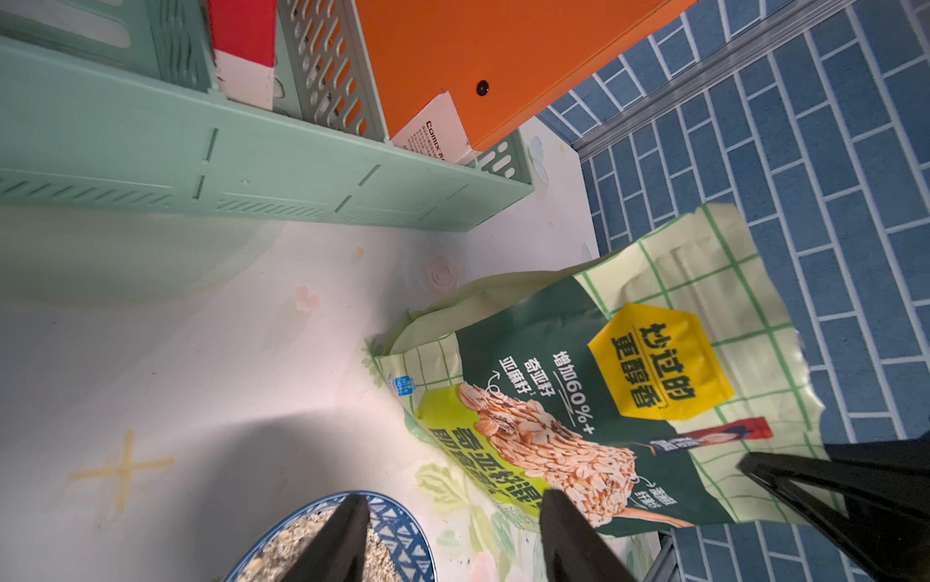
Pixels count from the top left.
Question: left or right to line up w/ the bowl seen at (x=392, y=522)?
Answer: left

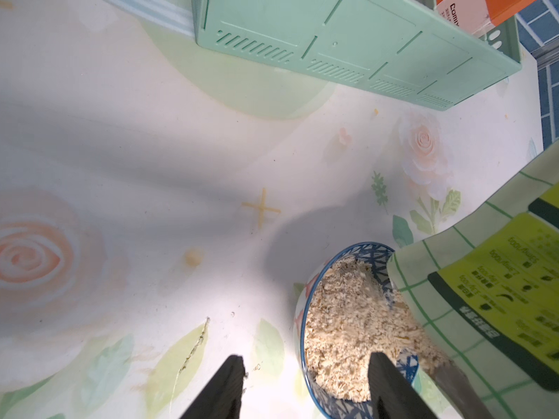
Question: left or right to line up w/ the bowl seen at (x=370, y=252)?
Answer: right

